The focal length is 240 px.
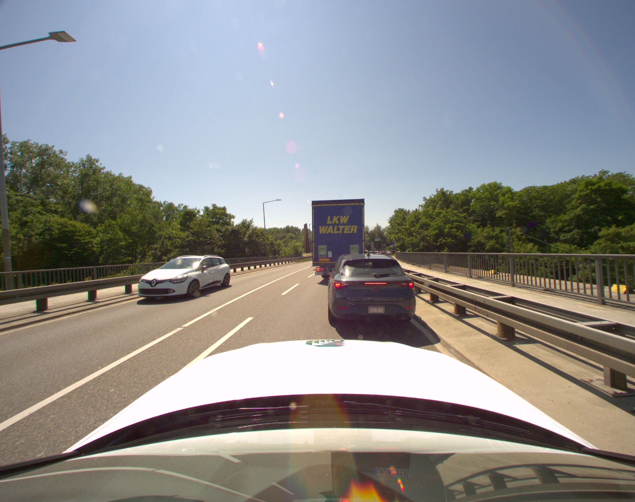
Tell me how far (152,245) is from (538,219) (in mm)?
82415

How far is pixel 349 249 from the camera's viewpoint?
11.6m

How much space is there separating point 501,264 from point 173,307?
9.99m

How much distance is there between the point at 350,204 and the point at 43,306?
10.9m

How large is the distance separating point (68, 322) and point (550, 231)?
71634 mm

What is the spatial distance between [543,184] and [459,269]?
65.0 metres

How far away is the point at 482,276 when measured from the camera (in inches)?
341

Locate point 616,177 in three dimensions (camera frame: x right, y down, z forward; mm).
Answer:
(67342, -16341, 54412)

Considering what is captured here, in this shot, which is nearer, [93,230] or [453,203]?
[93,230]

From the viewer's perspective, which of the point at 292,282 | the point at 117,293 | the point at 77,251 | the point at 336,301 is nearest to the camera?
the point at 336,301

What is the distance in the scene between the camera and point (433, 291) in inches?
215

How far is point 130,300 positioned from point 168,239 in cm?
3161

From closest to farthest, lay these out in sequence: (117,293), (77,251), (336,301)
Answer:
(336,301) → (117,293) → (77,251)

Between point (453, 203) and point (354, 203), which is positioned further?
point (453, 203)

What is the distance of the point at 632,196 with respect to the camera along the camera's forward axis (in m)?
48.4

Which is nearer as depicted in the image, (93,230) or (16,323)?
(16,323)

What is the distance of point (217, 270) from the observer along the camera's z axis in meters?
10.1

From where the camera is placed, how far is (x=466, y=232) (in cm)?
4955

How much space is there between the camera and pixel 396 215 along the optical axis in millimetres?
59302

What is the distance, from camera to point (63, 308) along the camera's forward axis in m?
6.51

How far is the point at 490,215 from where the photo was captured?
2337 inches

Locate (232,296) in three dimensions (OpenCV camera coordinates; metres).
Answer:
(-3.10, 1.60, 8.18)

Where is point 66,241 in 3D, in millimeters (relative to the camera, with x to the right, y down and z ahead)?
(-37675, -1119, 35000)
